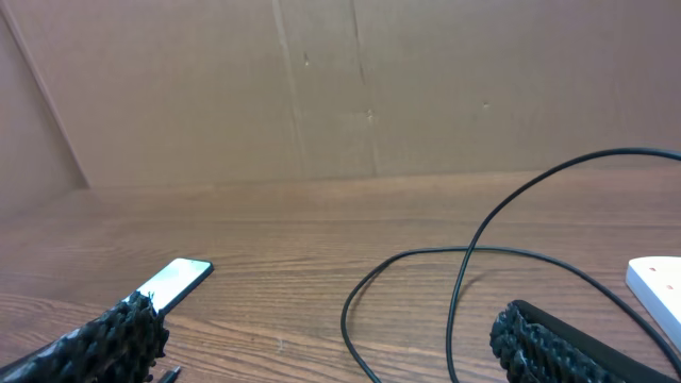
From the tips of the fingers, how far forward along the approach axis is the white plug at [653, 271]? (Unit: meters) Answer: 0.166 m along the approach axis.
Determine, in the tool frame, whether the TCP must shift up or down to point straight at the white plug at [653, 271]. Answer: You'd move down.
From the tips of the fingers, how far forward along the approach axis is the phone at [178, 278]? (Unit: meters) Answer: 0.288 m along the approach axis.
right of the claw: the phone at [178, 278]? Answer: no
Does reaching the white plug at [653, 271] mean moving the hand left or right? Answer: For the white plug at [653, 271], it's right.
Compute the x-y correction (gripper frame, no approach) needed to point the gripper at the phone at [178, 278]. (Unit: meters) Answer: It's 0.211 m to the left and 0.221 m down.
